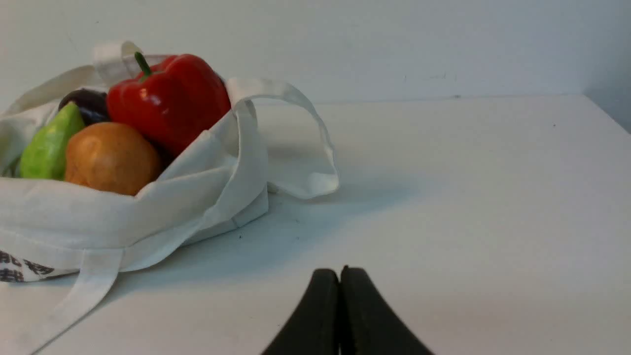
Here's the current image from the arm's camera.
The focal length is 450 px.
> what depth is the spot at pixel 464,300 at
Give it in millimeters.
Approx. 284 mm.
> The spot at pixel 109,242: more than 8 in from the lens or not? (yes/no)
Yes.
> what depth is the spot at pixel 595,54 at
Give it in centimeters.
Approx. 50.9 cm.
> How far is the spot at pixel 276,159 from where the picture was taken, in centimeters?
Approx. 42.9 cm.
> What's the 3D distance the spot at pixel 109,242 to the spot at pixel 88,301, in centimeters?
Approx. 4.6 cm.
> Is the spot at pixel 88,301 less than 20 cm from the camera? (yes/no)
No.
